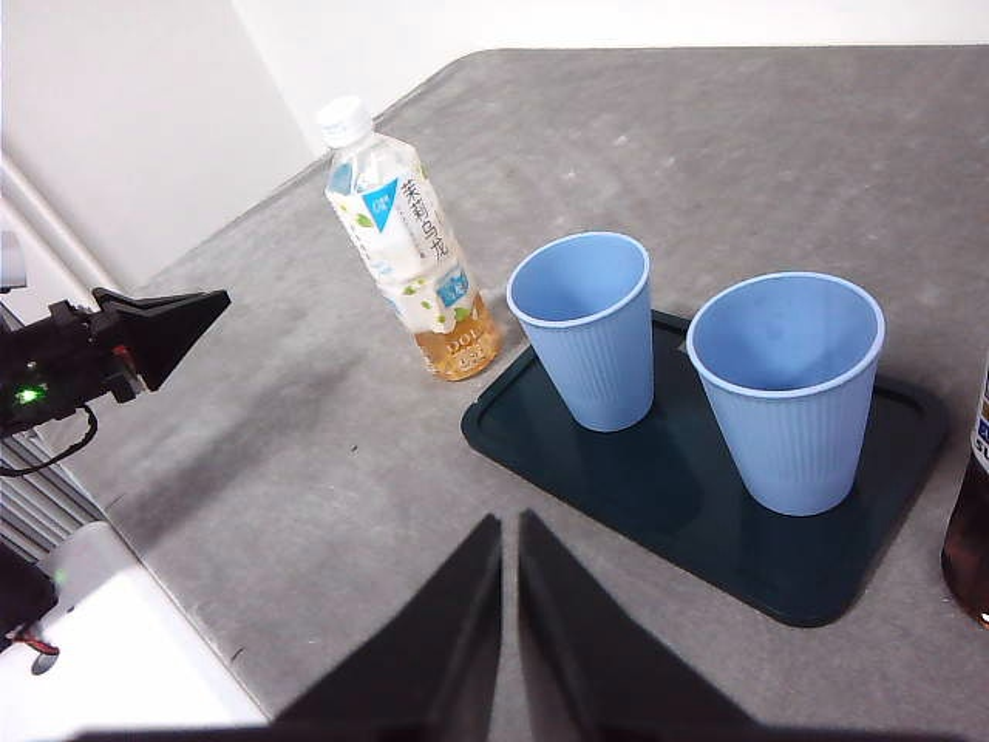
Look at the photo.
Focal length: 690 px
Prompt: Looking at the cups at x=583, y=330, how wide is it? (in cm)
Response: 7.0 cm.

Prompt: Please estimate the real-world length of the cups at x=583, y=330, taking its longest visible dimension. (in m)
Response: 0.119 m.

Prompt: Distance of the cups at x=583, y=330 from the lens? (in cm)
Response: 36.3 cm.

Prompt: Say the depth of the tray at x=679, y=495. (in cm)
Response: 38.5 cm.

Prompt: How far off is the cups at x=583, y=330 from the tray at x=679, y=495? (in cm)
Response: 10.8 cm.

